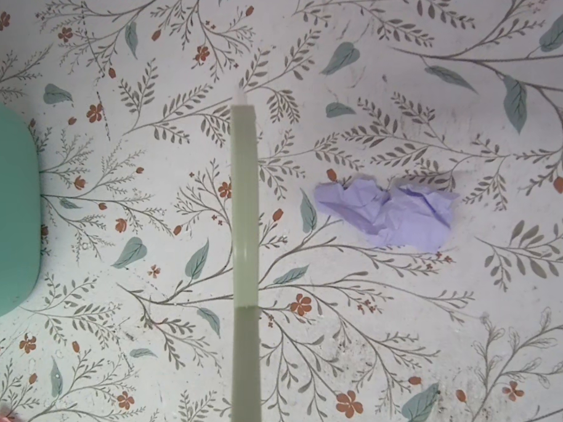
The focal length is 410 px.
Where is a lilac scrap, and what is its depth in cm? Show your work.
Pixel: (385, 214)
Endpoints: (316, 205), (451, 222)
Size in the image = √((451 - 316)² + (222 - 205)²) = 136 px
Actual size ≈ 9.3 cm
Depth = focal length · actual size / size in the image = 410 · 9.3 / 136 = 28.0 cm
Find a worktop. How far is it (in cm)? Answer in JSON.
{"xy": [494, 323], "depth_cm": 28.6}
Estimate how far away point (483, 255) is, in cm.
29.1
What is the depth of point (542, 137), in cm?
28.9
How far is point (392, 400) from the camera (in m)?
0.297
